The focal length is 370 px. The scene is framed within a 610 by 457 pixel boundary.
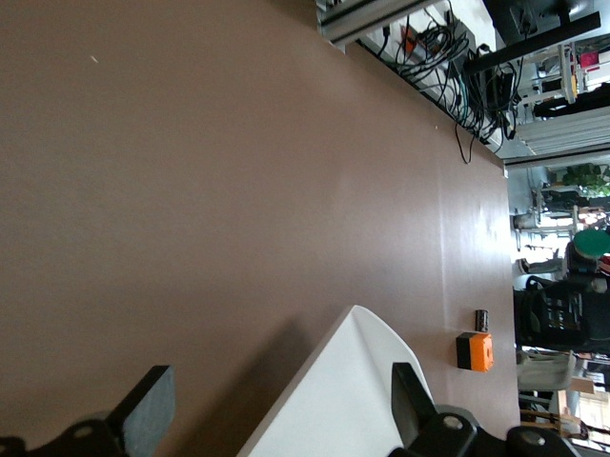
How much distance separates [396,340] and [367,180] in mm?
280

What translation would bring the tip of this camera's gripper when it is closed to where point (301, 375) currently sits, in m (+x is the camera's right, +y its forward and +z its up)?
(0.004, 0.181, -0.072)

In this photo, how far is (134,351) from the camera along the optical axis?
0.994 feet

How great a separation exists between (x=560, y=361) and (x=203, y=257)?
235.8 centimetres

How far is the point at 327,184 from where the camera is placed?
0.524 meters

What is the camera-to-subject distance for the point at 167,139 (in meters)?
0.335

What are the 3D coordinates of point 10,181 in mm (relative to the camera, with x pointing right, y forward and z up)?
(-199, 244, 34)

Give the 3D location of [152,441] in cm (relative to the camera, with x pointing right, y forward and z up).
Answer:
(-5.5, 13.1, -7.5)

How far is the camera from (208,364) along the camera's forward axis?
35.7 cm

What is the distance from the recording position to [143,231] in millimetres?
313

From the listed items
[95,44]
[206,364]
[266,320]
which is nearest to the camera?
[95,44]

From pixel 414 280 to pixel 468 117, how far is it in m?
0.599

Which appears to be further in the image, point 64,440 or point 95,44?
point 95,44

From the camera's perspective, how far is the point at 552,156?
4.302 feet

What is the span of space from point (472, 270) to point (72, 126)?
102.6 cm

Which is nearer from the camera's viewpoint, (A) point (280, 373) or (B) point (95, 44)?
(B) point (95, 44)

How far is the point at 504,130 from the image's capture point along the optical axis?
1.328 metres

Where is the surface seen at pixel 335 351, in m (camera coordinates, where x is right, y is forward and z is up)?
(0.031, 0.418, -0.135)

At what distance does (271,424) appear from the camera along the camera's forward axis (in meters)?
0.306

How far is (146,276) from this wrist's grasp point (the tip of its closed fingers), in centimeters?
19.8

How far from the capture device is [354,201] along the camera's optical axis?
577mm

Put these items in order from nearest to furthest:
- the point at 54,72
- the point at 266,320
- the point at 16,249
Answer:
the point at 16,249
the point at 54,72
the point at 266,320

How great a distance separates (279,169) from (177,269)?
0.585 feet

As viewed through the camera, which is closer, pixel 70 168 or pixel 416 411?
pixel 416 411

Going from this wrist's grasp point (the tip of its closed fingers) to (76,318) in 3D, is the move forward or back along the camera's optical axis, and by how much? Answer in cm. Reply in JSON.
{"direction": "forward", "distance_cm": 10.7}

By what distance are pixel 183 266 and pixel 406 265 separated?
1.576 feet

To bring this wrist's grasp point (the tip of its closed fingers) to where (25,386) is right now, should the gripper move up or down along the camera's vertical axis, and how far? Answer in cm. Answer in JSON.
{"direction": "down", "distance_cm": 4.1}
